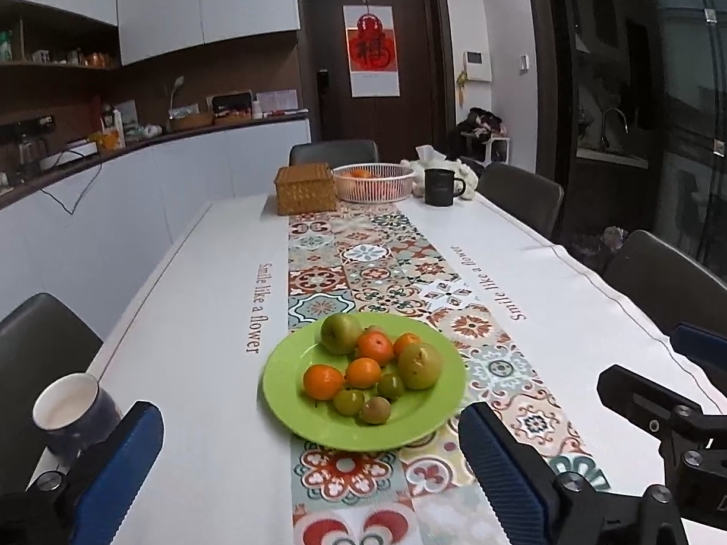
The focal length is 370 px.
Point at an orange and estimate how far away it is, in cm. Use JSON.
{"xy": [322, 382], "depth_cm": 35.3}
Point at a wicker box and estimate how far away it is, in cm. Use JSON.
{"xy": [303, 186], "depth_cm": 92.1}
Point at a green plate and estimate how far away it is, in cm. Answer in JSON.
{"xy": [419, 414], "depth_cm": 32.9}
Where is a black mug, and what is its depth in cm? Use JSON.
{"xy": [438, 181], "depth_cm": 90.5}
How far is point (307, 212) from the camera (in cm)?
95.8
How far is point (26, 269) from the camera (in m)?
0.828
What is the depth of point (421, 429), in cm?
30.5
